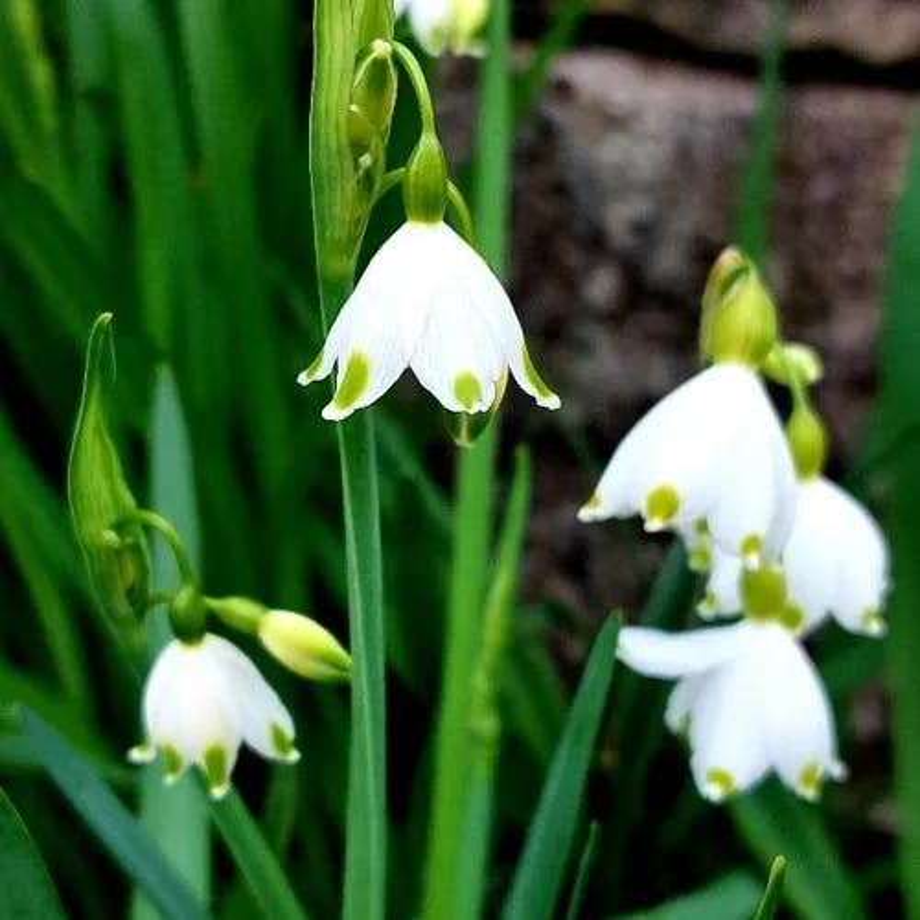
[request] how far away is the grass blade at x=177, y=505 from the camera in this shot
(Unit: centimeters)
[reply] The range from the camera to the grass blade at x=177, y=505 is 34.1 cm.
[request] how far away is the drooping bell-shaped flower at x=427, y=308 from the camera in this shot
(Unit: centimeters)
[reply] The range from the camera to the drooping bell-shaped flower at x=427, y=308 is 23.8 cm.
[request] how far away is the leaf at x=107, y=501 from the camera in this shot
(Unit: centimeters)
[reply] The range from the camera to the leaf at x=107, y=501 is 26.5 cm.
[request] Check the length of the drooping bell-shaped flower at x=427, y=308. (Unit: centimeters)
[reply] The actual length of the drooping bell-shaped flower at x=427, y=308 is close to 3.6 cm.
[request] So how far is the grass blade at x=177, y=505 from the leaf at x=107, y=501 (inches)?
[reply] The leaf at x=107, y=501 lies at a distance from the grass blade at x=177, y=505 of about 3.0 in.
